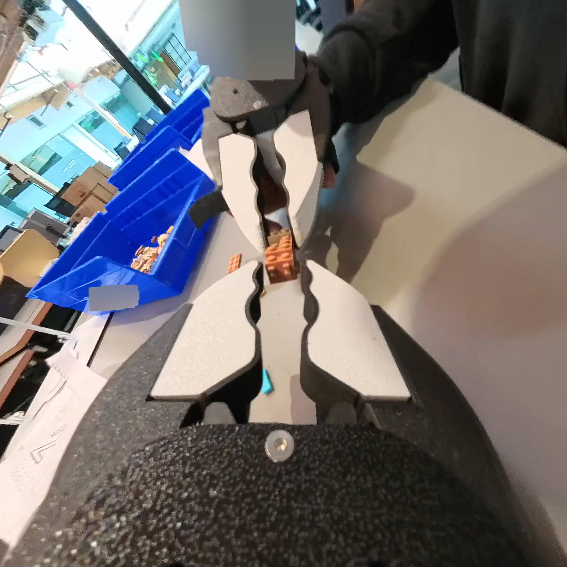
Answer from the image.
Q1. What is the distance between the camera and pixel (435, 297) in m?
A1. ~0.142 metres

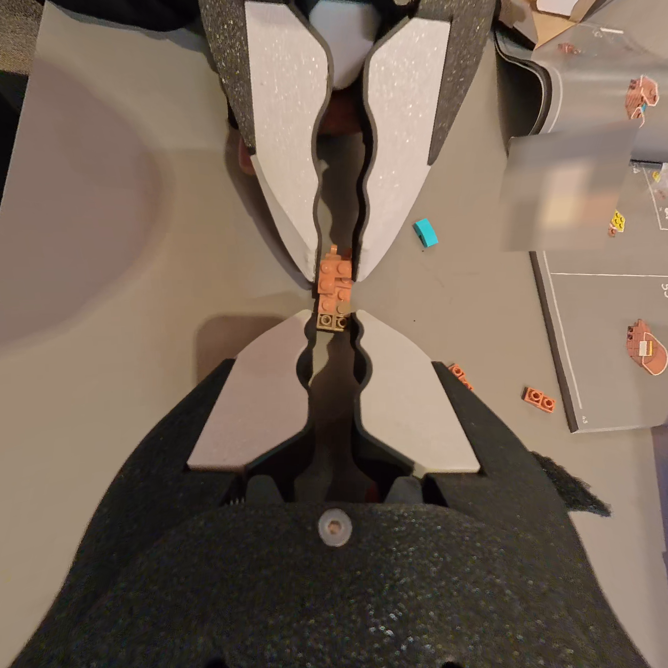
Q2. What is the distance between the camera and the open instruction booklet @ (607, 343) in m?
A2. ~0.171 metres

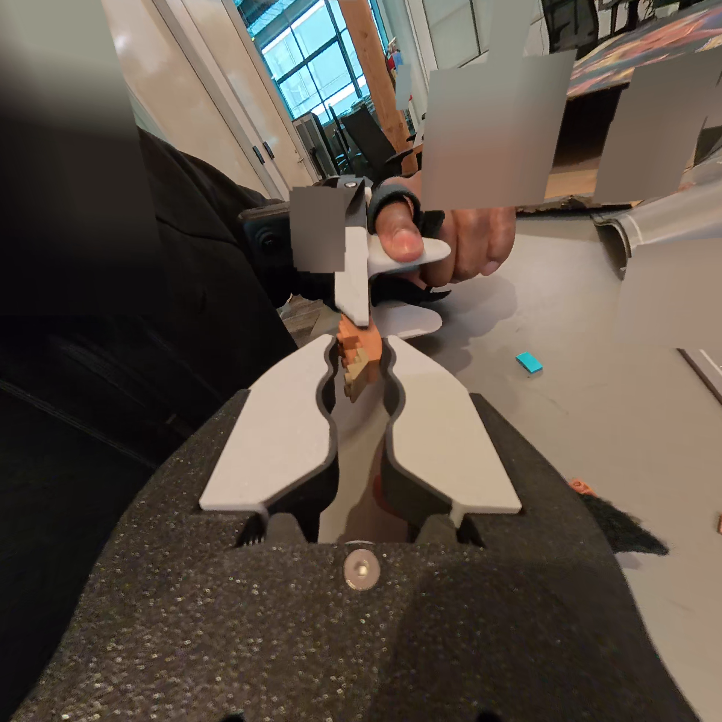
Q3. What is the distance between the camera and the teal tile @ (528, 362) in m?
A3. ~0.199 metres

